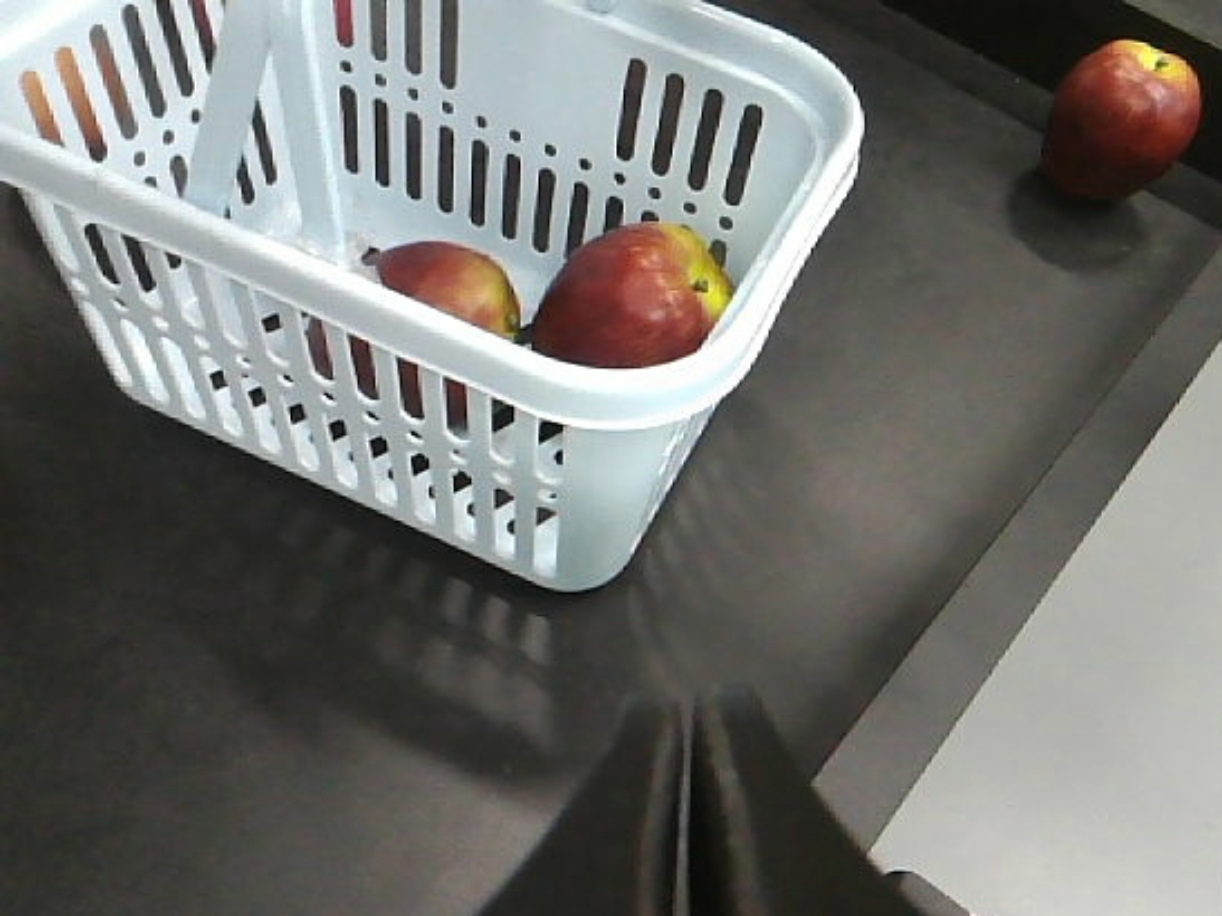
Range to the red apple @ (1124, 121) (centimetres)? 57.6 centimetres
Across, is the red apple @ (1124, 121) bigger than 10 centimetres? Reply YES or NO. NO
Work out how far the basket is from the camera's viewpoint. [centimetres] 42.5 centimetres
